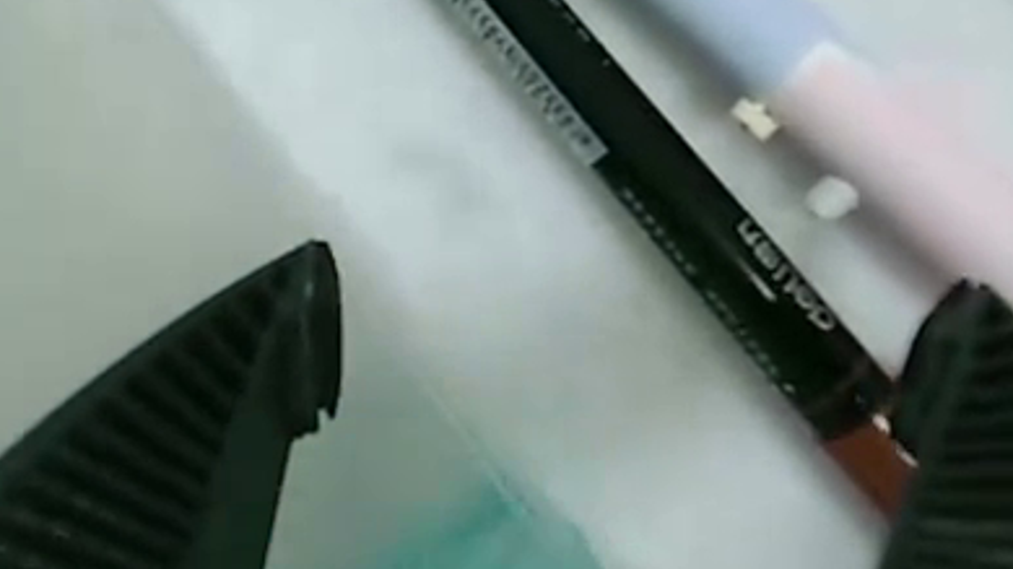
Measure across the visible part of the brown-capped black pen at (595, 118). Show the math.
Actual size: about 1.1 cm
Endpoints: (566, 144), (635, 85)
Apparent size = sqrt((635 - 566)^2 + (144 - 85)^2) = 91 px
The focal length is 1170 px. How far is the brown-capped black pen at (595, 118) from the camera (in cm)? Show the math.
Distance = focal length * actual size / apparent size = 1170 * 1.1 / 91 = 14.1 cm
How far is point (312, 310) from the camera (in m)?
0.12
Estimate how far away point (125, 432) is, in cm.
10.0
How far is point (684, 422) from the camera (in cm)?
14.8
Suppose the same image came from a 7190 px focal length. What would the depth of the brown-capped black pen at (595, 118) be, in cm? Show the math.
Distance = focal length * actual size / apparent size = 7190 * 1.1 / 91 = 86.9 cm
